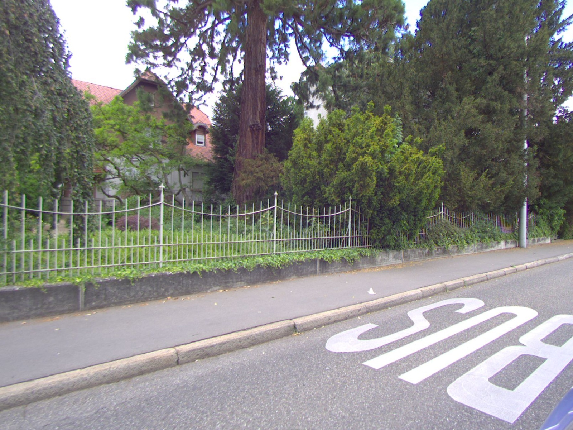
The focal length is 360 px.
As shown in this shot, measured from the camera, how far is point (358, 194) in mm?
8516

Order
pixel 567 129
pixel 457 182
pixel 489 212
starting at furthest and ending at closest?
pixel 567 129 > pixel 489 212 > pixel 457 182

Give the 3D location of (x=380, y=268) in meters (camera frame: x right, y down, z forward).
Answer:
(2.27, 1.24, 8.52)

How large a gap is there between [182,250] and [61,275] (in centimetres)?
216

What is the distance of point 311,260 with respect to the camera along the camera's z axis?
7.42m

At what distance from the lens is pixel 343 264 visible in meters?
8.08

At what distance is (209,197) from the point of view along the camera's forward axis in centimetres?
2921

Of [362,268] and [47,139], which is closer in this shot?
[47,139]

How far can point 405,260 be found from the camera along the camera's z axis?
31.6 ft

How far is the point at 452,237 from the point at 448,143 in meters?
2.91

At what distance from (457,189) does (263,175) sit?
7.31 metres

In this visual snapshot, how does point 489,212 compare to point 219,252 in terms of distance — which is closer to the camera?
point 219,252

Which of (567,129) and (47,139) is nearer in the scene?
(47,139)

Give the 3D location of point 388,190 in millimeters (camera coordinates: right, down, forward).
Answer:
(2604, -614, 9000)

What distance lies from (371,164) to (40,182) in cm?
659

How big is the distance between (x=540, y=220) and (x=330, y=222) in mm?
14730

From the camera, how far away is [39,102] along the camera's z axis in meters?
5.81

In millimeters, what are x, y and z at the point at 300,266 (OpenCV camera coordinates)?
(283, 1003, 7266)

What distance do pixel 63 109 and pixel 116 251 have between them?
8.31 feet

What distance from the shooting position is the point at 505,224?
14614 mm

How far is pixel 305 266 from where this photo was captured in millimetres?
7360

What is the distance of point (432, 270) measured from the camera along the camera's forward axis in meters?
8.54

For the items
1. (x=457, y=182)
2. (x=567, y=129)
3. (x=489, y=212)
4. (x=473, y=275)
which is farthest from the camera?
(x=567, y=129)
